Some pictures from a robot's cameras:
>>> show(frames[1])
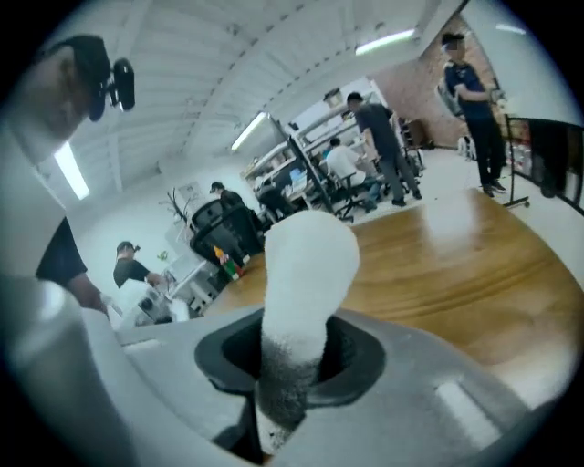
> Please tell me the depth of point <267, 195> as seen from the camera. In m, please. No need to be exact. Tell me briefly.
About 2.3 m.
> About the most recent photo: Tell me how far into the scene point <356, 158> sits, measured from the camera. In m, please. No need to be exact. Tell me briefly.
1.9 m from the camera.
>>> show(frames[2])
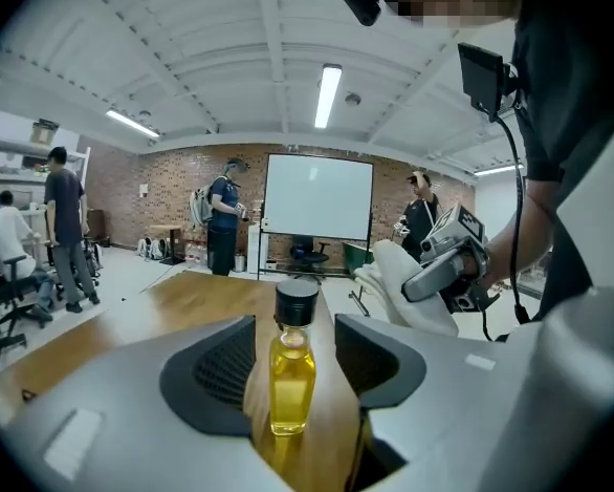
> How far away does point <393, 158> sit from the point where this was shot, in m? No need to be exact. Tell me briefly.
3.0 m.
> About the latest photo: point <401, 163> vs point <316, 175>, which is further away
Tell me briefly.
Looks like point <401, 163>.
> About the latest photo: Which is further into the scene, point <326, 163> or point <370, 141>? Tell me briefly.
My answer is point <370, 141>.
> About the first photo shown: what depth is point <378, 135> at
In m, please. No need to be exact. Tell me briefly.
It's about 1.3 m away.
